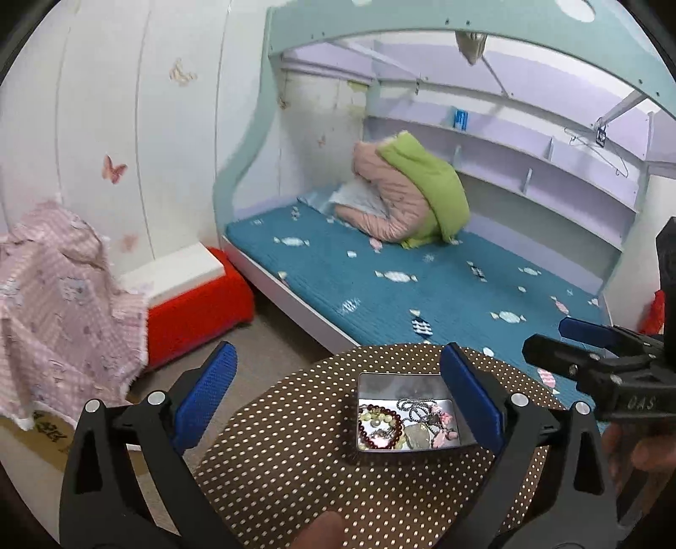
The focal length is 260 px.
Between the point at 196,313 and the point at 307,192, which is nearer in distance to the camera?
the point at 196,313

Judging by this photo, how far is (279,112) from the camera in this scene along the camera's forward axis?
1.199 meters

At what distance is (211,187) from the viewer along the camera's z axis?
1.142 meters

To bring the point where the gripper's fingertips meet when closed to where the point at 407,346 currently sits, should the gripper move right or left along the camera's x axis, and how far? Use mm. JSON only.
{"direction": "right", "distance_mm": 110}

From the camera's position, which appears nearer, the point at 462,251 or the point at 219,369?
the point at 219,369

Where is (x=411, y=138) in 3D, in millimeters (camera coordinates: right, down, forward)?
(382, -698, 1190)

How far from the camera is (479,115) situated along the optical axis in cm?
117.7

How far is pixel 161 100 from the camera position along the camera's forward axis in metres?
0.733

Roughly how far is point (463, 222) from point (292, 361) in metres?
1.119

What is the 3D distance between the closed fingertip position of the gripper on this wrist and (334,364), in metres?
0.243

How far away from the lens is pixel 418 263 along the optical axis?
3.781 feet

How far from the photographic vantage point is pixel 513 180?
1.172m

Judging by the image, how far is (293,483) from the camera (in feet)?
0.680

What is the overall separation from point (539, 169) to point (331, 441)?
1.565m

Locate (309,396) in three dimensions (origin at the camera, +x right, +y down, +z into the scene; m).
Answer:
(-0.038, 0.161, 0.307)

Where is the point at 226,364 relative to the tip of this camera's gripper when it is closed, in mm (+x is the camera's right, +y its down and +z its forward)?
(-49, 6, -29)

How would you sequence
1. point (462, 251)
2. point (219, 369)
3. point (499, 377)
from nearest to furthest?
point (219, 369) → point (499, 377) → point (462, 251)

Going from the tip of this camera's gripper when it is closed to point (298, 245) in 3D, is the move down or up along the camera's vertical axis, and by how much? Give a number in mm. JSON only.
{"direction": "up", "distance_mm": 154}

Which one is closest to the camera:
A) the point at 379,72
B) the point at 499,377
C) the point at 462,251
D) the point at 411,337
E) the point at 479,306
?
the point at 499,377

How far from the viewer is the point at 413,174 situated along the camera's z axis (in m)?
1.155

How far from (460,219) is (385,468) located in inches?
49.85

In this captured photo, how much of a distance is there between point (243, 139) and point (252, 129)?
6.9cm

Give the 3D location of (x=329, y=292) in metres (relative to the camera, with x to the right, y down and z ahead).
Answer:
(-0.030, 0.073, 0.931)

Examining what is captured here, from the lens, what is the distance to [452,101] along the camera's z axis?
125.6cm

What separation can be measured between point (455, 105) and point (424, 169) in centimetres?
61.9

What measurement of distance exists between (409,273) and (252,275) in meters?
0.702

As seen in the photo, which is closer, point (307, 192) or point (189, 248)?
point (189, 248)
